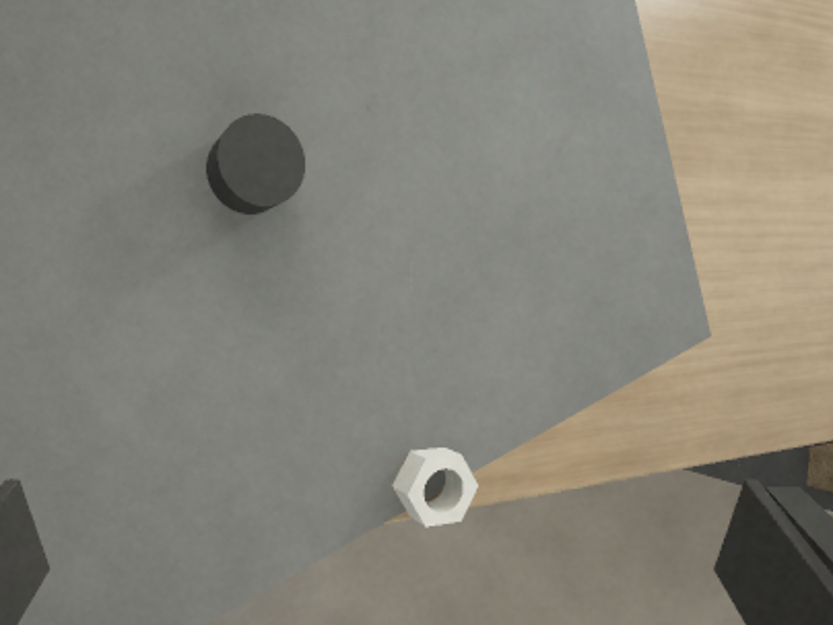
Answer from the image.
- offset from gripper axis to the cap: left: 0.046 m, up: 0.007 m
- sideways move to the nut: right: 0.032 m
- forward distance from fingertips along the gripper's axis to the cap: 0.188 m
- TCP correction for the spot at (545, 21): right: 0.077 m, up: 0.051 m
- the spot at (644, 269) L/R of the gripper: right
